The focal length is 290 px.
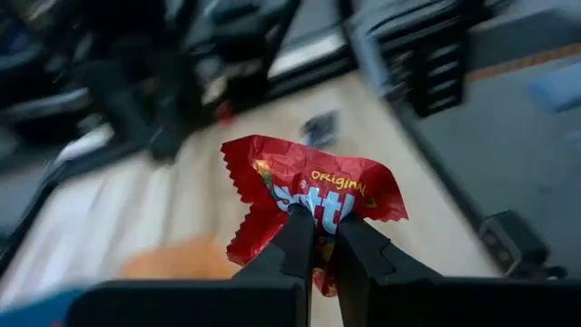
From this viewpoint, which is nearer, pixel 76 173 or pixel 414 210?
pixel 414 210

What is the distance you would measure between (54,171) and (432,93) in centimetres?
88.1

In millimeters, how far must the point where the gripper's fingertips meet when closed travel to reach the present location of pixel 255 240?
26

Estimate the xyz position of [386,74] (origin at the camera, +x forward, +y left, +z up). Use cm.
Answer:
(51.7, -16.4, 16.1)

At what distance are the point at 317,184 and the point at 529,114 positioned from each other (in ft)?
5.159

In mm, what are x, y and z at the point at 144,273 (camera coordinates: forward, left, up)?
(373, 190, -137)

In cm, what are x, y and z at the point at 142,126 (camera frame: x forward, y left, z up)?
(17.4, 9.0, 2.4)

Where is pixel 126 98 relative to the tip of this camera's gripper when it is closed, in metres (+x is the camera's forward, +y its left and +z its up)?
(0.072, 0.113, 0.061)

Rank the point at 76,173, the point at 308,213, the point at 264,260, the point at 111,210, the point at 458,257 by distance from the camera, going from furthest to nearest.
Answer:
1. the point at 76,173
2. the point at 111,210
3. the point at 458,257
4. the point at 308,213
5. the point at 264,260

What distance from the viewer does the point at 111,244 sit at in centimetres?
48.3

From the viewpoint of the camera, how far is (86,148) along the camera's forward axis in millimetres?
709

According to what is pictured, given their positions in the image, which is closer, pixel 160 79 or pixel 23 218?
pixel 160 79

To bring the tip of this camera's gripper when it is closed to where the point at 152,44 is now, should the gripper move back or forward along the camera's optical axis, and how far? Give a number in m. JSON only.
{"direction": "forward", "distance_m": 0.086}

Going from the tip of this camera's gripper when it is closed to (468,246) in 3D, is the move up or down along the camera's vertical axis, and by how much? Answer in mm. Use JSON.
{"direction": "down", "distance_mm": 65}

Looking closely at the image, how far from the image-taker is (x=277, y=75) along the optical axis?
642 mm

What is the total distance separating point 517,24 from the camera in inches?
71.66

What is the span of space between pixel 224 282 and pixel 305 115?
52.4 centimetres

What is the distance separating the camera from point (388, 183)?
0.100 metres

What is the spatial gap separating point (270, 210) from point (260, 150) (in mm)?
23

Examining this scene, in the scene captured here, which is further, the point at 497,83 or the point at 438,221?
the point at 497,83

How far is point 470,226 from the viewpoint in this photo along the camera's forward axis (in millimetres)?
319

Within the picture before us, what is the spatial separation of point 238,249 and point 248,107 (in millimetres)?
533

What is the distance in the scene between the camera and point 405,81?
615 mm

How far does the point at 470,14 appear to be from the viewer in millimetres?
549

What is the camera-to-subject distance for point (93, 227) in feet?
1.728

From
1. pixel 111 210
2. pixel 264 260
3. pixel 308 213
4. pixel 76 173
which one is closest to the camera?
pixel 264 260

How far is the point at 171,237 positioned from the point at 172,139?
1.072 ft
